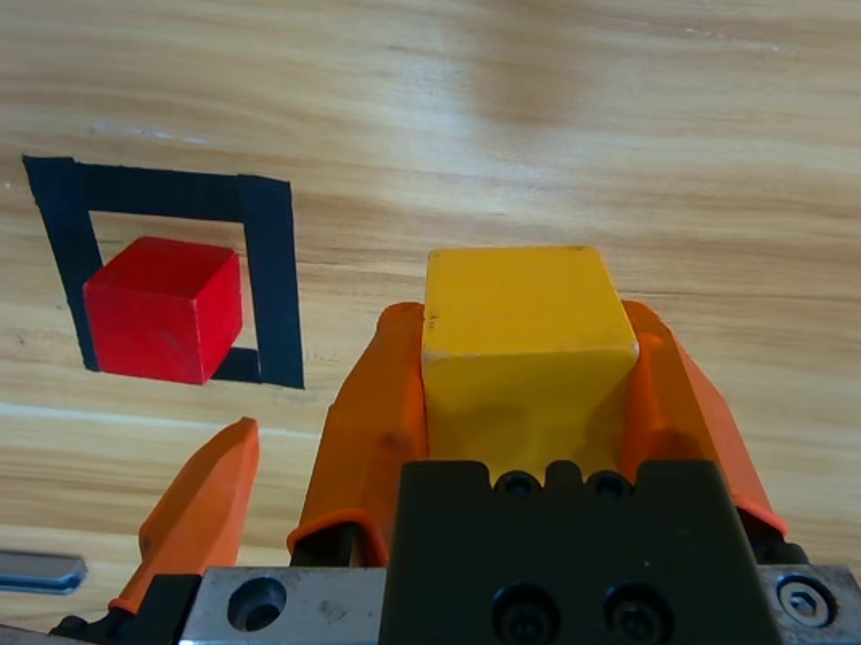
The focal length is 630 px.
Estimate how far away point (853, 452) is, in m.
0.30
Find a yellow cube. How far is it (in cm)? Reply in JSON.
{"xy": [523, 343], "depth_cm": 11.6}
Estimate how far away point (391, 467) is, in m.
0.10
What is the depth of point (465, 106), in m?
0.22
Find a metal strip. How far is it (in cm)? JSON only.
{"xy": [26, 568], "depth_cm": 35.5}
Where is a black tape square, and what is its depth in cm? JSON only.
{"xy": [269, 261], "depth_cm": 25.8}
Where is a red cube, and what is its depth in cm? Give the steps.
Position in the image: (163, 309)
Endpoints: (84, 299), (242, 319)
Size in the image = sqrt((242 - 84)^2 + (319 - 299)^2) = 159 px
Physical size ≈ 5.9 cm
Depth = focal length * physical size / size in the image = 630 * 5.9 / 159 = 23.4 cm
